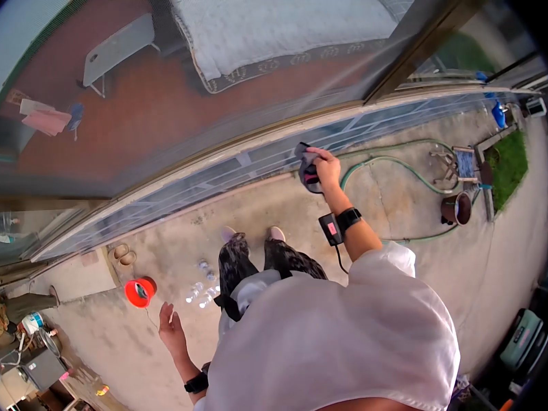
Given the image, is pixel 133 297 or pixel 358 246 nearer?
pixel 358 246

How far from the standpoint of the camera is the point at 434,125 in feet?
4.424

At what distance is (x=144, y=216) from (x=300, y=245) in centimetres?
103.9

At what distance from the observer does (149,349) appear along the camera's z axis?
4.382 ft

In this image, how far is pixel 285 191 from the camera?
4.292ft

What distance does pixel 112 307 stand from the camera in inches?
49.49

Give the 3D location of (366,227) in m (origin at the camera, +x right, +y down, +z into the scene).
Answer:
(0.202, 0.047, 0.425)

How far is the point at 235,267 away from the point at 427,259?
1.498 meters

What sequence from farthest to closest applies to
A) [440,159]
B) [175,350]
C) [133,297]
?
[440,159] > [133,297] > [175,350]

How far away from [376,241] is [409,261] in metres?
0.107

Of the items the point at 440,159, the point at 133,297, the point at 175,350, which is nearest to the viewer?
the point at 175,350

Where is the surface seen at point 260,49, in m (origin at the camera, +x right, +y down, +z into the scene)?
(-0.047, -0.766, 0.825)

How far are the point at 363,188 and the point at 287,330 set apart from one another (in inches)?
48.68

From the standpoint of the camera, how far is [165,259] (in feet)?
4.268

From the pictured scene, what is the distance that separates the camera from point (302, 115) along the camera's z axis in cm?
53.4

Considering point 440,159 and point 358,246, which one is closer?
point 358,246

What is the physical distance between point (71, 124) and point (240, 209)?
1.665 meters

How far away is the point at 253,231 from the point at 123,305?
1.295 m

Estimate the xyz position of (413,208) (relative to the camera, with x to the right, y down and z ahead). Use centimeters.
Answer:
(105.2, 2.0, 134.0)

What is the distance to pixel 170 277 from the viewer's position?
1.295 meters

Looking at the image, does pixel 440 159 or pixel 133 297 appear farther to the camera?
pixel 440 159

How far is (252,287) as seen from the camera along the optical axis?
43.9cm

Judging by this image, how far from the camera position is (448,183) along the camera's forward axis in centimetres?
132.0
